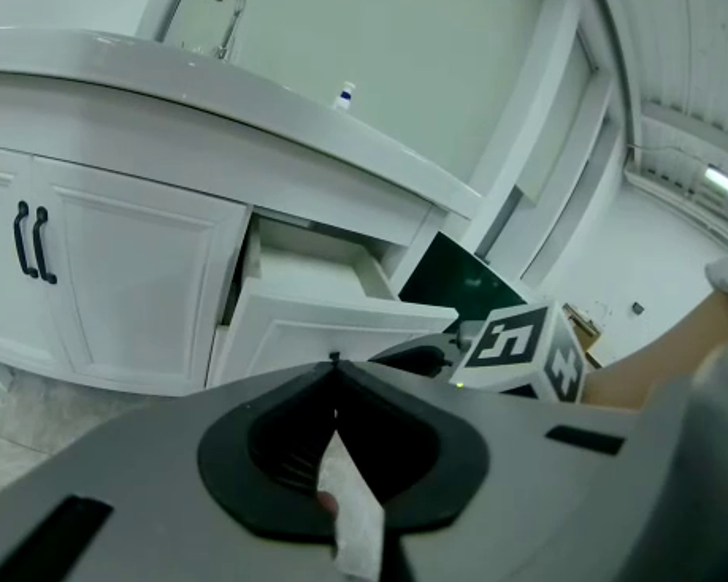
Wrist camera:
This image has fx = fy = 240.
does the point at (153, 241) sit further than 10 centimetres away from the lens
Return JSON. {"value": true}
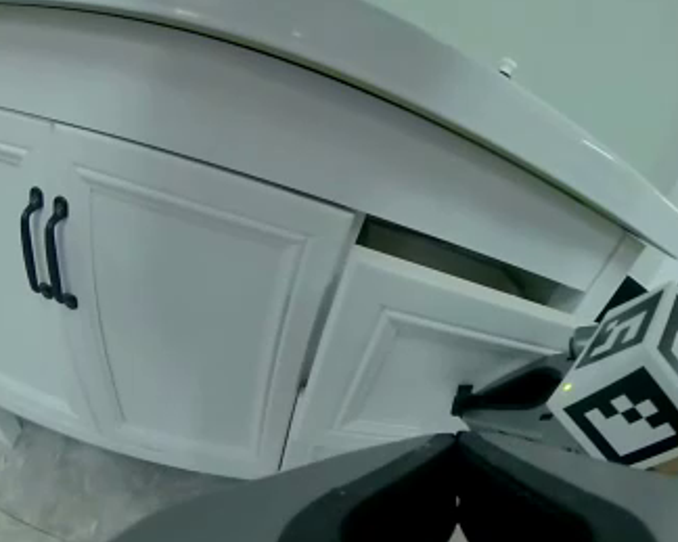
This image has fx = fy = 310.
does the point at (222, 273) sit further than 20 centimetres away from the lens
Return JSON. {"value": true}
